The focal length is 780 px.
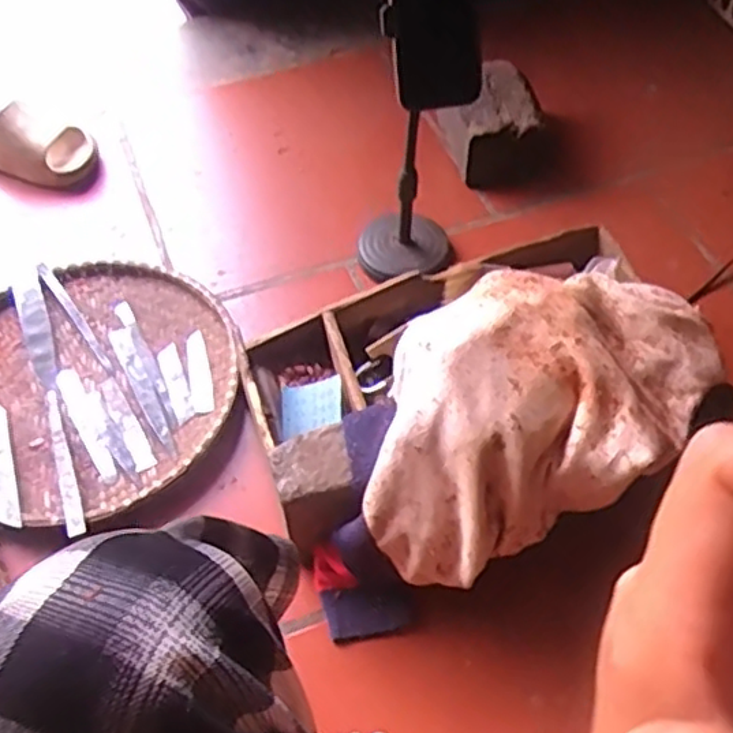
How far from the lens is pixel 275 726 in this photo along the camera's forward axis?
265mm

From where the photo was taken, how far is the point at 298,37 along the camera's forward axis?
1173 mm

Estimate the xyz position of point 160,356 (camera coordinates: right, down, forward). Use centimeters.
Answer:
(-22.6, -1.0, 85.9)

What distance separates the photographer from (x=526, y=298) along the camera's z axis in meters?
0.63

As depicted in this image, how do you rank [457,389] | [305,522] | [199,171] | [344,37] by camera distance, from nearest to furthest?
[457,389] → [305,522] → [199,171] → [344,37]

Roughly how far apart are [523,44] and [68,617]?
3.720 ft

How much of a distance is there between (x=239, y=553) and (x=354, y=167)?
0.78 metres

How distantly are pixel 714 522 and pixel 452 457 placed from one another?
44.4 centimetres

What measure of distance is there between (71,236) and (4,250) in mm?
109

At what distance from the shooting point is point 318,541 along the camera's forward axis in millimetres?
681

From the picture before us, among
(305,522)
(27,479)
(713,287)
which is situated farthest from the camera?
(713,287)

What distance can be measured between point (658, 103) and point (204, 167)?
0.64 m

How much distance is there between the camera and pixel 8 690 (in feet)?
0.77

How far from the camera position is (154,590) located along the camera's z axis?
0.839ft

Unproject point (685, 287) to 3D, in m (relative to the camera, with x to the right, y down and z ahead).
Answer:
(0.365, -0.089, 0.915)

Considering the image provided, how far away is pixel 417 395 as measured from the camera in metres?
0.60

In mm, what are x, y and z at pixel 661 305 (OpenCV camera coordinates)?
(262, -53, 709)

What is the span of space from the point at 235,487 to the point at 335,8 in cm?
74.7

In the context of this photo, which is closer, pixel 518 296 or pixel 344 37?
pixel 518 296

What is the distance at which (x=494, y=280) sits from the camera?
683mm

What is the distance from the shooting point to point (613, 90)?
115.4 cm

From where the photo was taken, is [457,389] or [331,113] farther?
[331,113]

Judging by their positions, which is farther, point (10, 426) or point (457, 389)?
point (10, 426)
